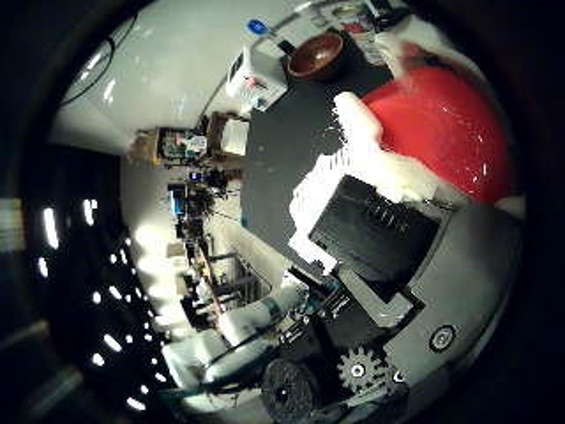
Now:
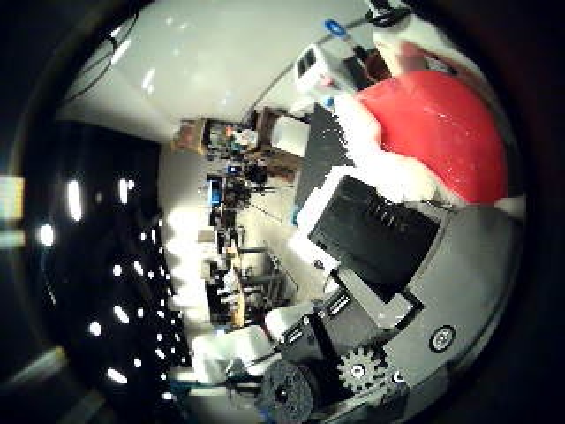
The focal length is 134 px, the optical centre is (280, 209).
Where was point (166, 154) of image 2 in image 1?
[124, 168]
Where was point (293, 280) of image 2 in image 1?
[266, 280]
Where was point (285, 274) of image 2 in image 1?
[257, 276]
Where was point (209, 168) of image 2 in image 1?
[170, 178]
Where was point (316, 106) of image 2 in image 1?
[253, 108]
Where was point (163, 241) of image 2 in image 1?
[134, 260]
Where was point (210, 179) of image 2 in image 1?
[172, 188]
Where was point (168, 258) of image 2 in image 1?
[142, 278]
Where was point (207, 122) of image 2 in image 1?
[160, 131]
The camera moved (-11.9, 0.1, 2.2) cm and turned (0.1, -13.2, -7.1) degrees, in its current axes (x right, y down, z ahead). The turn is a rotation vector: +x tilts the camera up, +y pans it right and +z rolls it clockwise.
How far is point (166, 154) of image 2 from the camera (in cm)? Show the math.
Match in image 1: (124, 168)
Lens distortion: too large to triangulate
Estimated depth ≈ 413.1 cm
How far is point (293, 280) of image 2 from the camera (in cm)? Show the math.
Match in image 1: (266, 280)
Lens distortion: small
Without the rotation = (266, 280) rotated by (-0.1, 13.2, 7.1) degrees = (288, 280)
Parallax in x = 288 − 293 = -5 px, too small to triangulate
Estimated depth ≈ 189.5 cm
